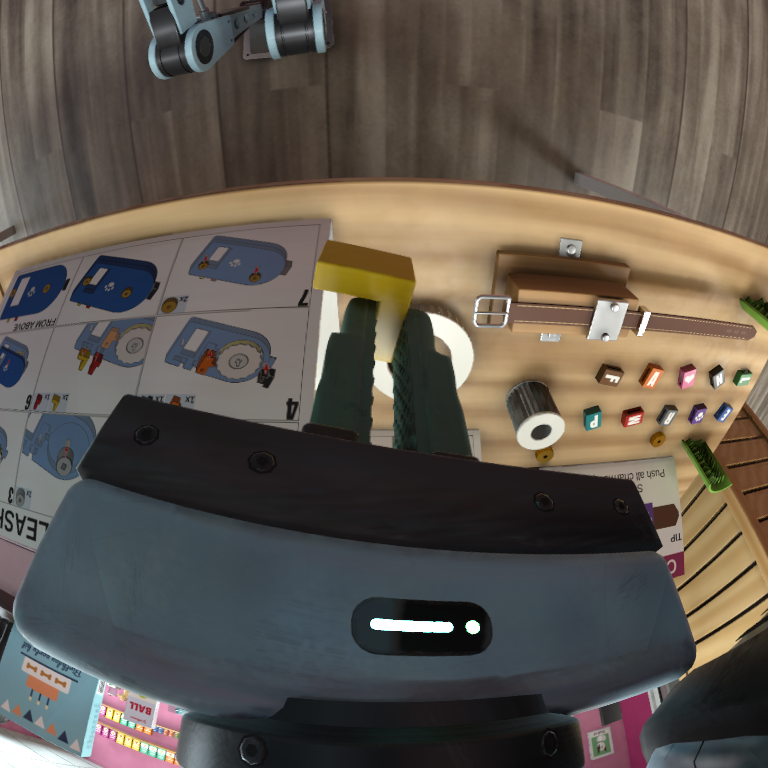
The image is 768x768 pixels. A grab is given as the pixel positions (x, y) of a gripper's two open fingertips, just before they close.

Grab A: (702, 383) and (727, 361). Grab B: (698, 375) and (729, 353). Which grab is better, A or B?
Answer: A

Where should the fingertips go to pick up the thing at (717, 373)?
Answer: [[704, 383], [725, 368]]

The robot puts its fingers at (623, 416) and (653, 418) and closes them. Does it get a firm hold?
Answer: No

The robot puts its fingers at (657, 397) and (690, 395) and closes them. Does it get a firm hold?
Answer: No

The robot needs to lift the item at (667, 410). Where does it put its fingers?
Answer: [[649, 414], [682, 411]]

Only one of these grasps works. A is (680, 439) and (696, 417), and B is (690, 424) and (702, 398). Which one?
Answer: B

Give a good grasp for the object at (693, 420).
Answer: [[680, 418], [712, 400]]

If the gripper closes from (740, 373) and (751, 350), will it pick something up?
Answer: No

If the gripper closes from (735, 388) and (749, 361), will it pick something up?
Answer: Yes

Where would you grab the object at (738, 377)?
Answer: [[732, 391], [746, 358]]

